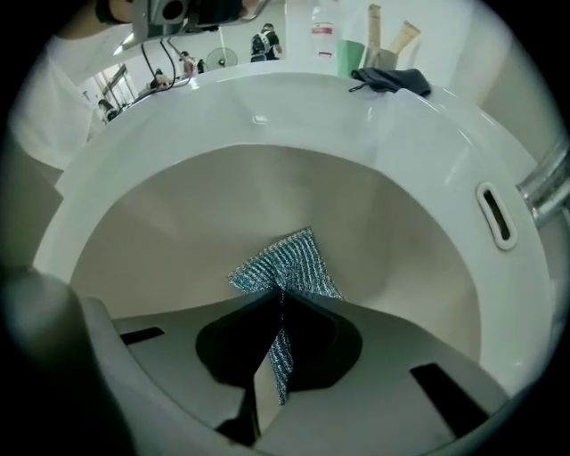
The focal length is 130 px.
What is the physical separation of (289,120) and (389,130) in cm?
18.7

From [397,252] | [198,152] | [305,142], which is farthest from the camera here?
[305,142]

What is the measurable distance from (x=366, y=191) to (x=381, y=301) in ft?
0.320

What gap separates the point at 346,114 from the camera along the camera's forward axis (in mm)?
209

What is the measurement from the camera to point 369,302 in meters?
0.102

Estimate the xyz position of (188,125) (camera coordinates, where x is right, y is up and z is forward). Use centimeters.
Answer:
(-16.2, 16.7, 16.3)

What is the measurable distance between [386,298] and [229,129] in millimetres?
343

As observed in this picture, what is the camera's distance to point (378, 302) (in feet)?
0.318

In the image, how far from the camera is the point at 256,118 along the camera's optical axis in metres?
0.240

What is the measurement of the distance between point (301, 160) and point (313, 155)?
11mm

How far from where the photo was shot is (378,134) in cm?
18.4

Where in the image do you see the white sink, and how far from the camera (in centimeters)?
(400,142), 13.7 centimeters

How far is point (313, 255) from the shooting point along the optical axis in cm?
12.1

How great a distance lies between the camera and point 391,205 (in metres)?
0.089

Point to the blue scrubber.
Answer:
(287, 266)

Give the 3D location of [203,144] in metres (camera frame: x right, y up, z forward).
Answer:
(-0.140, 0.139, 0.189)

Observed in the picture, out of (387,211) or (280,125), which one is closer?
(387,211)

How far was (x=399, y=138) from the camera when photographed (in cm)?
13.8

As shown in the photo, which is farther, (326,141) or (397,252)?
(326,141)
